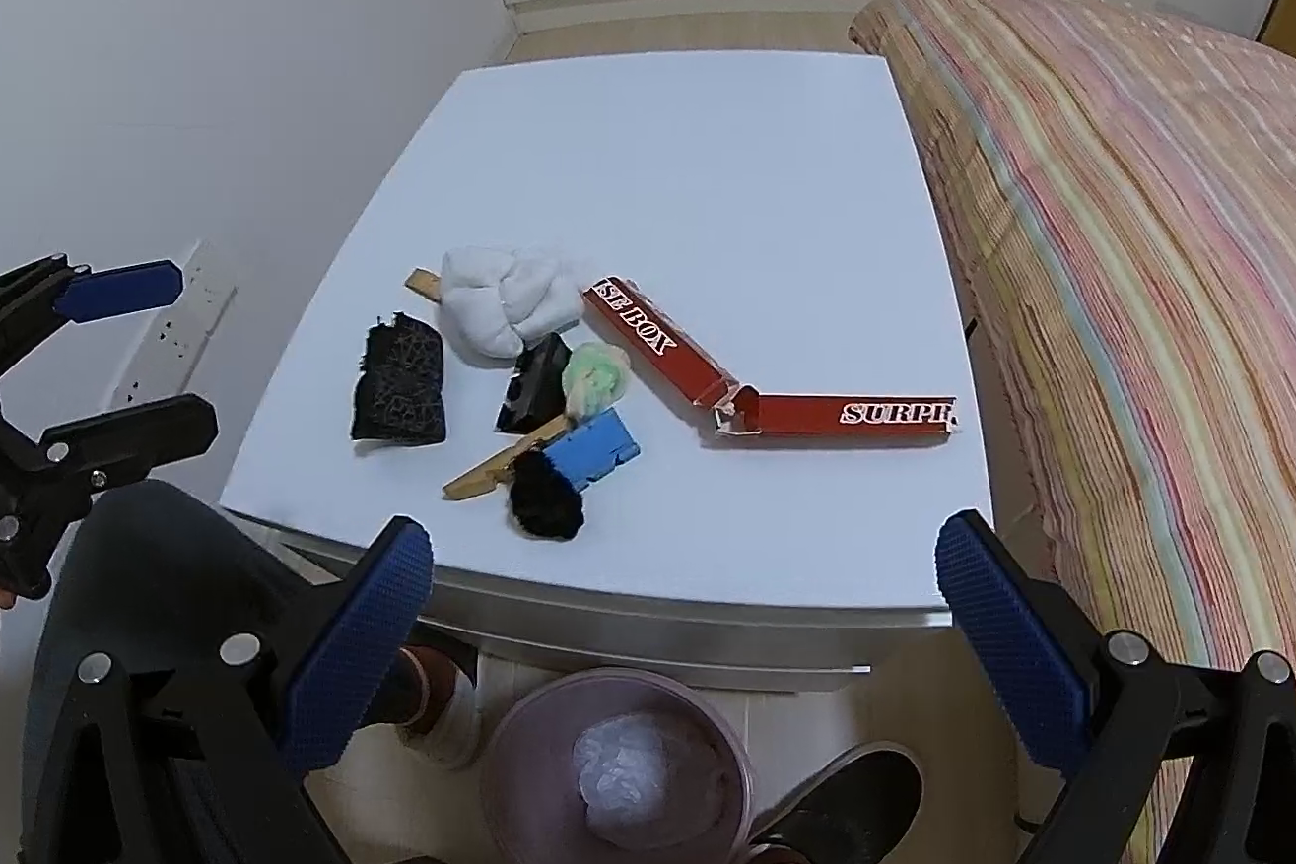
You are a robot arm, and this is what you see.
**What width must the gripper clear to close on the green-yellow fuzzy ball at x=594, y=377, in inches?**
approximately 1.0in

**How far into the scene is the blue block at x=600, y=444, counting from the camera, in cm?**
approximately 22.6cm

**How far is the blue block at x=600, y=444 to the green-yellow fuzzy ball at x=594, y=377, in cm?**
approximately 2.6cm

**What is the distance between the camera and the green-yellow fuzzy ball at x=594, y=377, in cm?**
approximately 23.4cm

